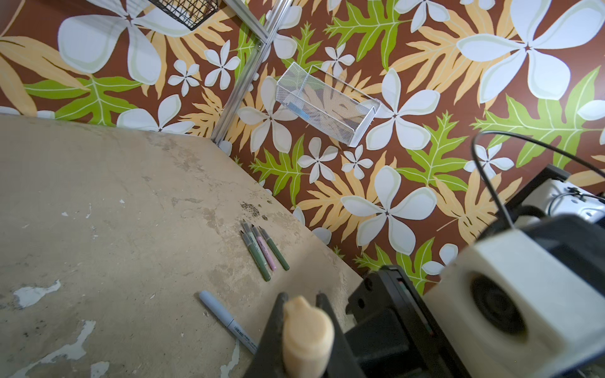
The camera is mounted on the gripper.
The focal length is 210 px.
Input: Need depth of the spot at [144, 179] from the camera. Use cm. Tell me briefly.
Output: About 42.3 centimeters.
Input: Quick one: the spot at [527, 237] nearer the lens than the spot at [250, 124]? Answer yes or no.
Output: yes
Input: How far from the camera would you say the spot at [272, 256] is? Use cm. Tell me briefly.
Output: 47.7 centimeters.
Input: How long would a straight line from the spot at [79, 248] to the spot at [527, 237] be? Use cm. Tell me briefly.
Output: Approximately 40.3 centimeters.
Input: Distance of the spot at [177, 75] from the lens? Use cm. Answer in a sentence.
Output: I'd estimate 58.2 centimeters.
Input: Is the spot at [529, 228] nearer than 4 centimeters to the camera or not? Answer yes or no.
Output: no
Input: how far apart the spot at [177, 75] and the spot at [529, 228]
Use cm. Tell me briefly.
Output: Straight line: 72.4 centimeters.
